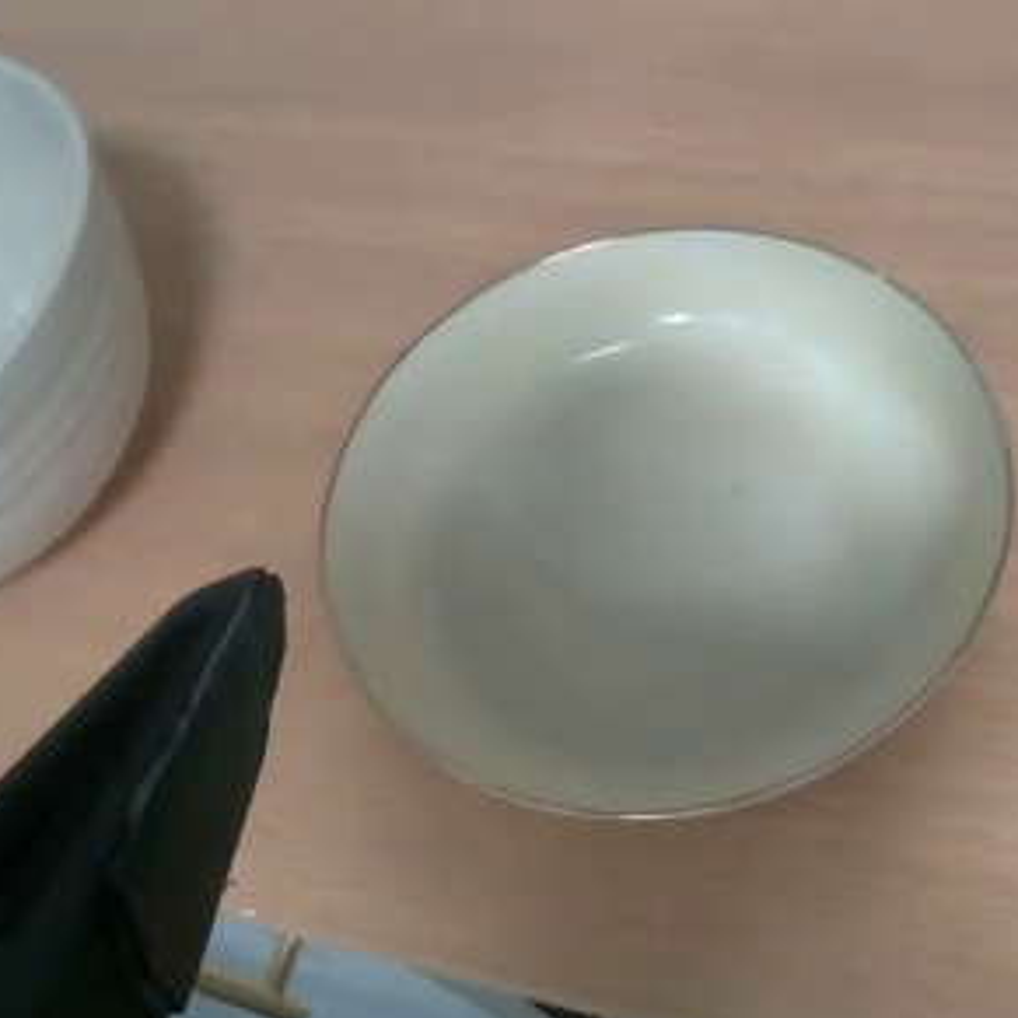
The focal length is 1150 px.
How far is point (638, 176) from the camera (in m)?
0.356
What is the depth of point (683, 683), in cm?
26.3
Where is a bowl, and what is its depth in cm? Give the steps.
Position in the image: (666, 529)
Opposite edges: (327, 524), (1009, 524)
Size in pixels = 1009 − 327 = 682 px
Real size ≈ 16.1 cm
Depth = focal length × real size / size in pixels = 1150 × 16.1 / 682 = 27.1 cm
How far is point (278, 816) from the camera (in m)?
0.265
